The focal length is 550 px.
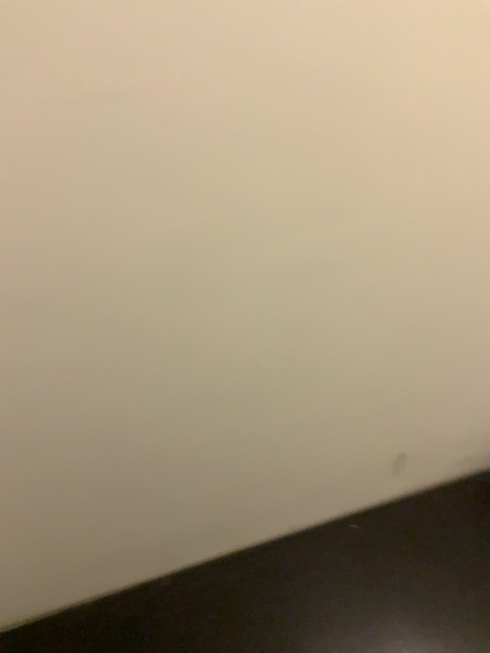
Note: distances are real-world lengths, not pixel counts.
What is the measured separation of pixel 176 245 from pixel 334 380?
40 centimetres

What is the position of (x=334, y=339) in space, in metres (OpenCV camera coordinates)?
(0.14, 0.03, 0.85)

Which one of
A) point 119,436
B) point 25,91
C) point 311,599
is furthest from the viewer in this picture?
point 311,599

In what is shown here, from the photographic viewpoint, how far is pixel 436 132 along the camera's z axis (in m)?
0.65

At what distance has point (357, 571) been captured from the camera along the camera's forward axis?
3.82 ft

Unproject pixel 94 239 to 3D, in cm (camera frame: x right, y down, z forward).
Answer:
(-17, -9, 62)

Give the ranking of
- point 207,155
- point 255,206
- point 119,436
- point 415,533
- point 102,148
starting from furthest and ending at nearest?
point 415,533 > point 119,436 > point 255,206 > point 207,155 > point 102,148

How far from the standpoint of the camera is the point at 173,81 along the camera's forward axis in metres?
0.53

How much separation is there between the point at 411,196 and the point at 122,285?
38 cm

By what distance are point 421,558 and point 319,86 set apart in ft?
3.31

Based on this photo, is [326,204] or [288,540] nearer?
[326,204]

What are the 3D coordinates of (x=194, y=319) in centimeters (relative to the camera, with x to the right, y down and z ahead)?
(-7, 0, 74)

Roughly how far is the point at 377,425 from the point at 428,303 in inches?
12.1

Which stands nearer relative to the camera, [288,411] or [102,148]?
[102,148]

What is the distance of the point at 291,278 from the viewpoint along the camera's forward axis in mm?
741

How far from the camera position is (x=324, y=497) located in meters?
1.19

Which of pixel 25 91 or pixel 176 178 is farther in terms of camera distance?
pixel 176 178

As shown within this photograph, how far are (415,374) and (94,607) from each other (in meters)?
0.83

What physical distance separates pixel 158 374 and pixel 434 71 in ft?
1.70

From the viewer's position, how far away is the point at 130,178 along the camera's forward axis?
58 cm

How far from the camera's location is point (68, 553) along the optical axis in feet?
3.40

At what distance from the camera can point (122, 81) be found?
1.69ft

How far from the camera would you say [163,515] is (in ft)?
3.44
